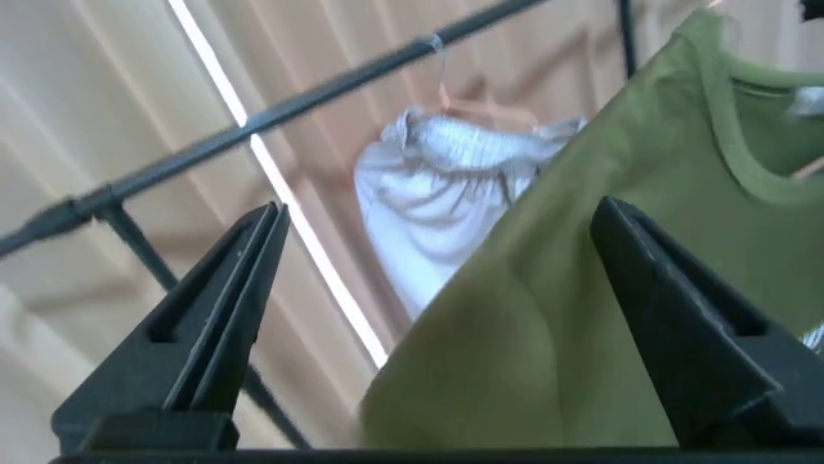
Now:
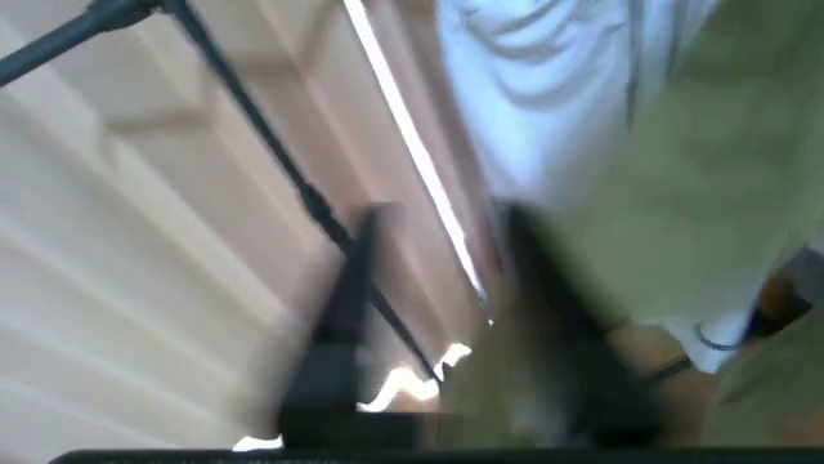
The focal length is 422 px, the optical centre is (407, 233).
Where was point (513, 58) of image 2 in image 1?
[422, 226]
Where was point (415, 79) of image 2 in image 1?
[339, 242]
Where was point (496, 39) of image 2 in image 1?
[407, 211]
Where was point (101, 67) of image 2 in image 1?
[31, 252]
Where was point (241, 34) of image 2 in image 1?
[176, 214]
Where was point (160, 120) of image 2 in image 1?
[87, 294]
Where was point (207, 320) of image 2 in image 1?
out of view
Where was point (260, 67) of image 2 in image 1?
[193, 240]
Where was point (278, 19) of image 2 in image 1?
[212, 199]
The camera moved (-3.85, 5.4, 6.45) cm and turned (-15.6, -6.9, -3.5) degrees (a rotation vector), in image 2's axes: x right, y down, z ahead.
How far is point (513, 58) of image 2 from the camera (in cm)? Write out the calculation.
Match in image 1: (422, 226)
Lens distortion: small
Corrected for the turn = (422, 226) rotated by (15.6, 6.9, 3.5) degrees = (479, 109)
Disparity in y = 109 − 58 = 51 px
Pixels from centre = 109 − 233 = -124 px
Depth = (focal length × move down − pixels from centre × move ahead) ÷ disparity = (422 × 5.4 − (-124) × 6.45) ÷ 51 = (2278.8 − (-799.8)) ÷ 51 = 3078.6 ÷ 51 = 60.4 cm
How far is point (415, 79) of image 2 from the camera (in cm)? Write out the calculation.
Match in image 1: (339, 242)
Lens distortion: small
Corrected for the turn = (339, 242) rotated by (15.6, 6.9, 3.5) degrees = (392, 123)
Disparity in y = 123 − 79 = 44 px
Pixels from centre = 123 − 233 = -110 px
Depth = (focal length × move down − pixels from centre × move ahead) ÷ disparity = (422 × 5.4 − (-110) × 6.45) ÷ 44 = (2278.8 − (-709.5)) ÷ 44 = 2988.3 ÷ 44 = 67.9 cm
